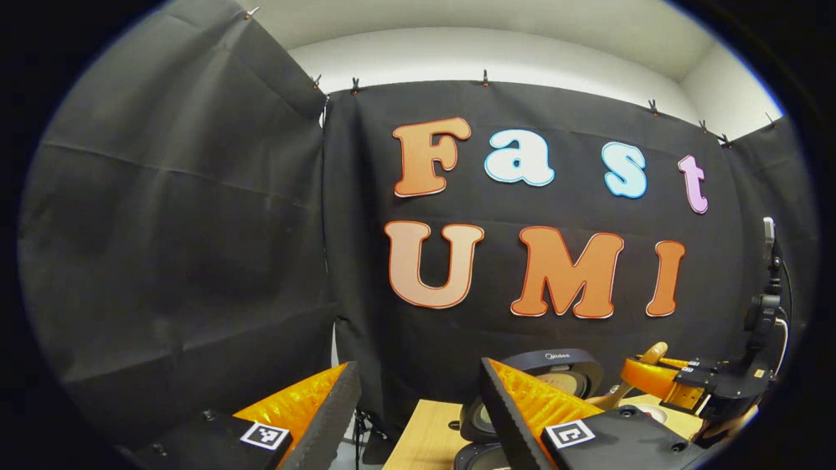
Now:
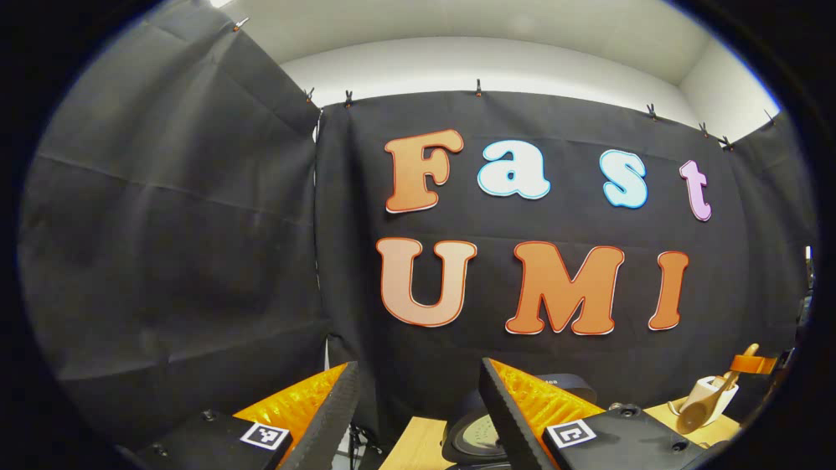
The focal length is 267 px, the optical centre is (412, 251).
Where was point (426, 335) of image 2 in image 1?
[433, 316]
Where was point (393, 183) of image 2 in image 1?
[401, 168]
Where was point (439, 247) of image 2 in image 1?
[447, 230]
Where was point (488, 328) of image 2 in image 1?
[494, 310]
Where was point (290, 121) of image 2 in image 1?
[298, 106]
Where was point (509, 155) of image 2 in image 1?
[515, 143]
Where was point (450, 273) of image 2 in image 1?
[457, 256]
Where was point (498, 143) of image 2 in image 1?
[504, 132]
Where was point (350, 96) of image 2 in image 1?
[357, 83]
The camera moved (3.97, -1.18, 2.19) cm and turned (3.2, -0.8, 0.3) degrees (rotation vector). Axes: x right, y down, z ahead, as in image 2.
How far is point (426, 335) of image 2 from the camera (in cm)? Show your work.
Match in image 1: (433, 316)
Lens distortion: too large to triangulate
Estimated depth ~ 81.9 cm
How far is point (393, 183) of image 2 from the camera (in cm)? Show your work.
Match in image 1: (401, 168)
Lens distortion: too large to triangulate
Estimated depth ~ 90.0 cm
